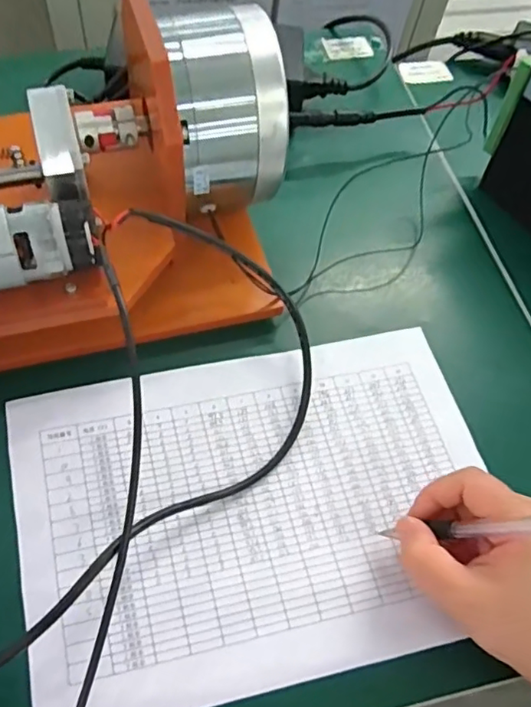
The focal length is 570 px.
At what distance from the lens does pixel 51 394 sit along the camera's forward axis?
0.374 meters

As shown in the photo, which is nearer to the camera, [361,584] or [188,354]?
[361,584]

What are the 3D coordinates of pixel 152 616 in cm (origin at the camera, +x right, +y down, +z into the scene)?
(-6.4, 14.8, 29.8)

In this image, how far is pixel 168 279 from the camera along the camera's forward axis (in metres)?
0.402

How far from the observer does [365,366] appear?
40.9 cm

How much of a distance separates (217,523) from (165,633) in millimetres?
70

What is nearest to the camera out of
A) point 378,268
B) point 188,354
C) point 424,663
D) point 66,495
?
point 424,663

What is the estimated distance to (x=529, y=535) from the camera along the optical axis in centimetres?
26.7

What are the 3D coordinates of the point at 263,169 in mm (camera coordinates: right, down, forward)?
(-3, -112, 378)

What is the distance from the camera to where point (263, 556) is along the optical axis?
1.064ft

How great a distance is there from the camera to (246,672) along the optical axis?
289mm

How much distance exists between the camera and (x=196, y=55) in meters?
0.348

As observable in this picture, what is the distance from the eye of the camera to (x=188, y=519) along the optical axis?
332mm

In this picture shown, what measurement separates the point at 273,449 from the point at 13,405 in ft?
0.572

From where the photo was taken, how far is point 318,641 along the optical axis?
302 mm

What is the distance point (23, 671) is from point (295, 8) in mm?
969

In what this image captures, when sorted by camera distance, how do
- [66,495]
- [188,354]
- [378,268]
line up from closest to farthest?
[66,495] → [188,354] → [378,268]

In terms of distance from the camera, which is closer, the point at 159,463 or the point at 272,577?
the point at 272,577

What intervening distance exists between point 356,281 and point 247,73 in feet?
0.549

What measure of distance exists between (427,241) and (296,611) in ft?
1.158

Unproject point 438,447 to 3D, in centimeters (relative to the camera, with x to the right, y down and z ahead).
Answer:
(11.5, 6.5, 37.9)

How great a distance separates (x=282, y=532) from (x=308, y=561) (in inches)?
0.92

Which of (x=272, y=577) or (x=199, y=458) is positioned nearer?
(x=272, y=577)
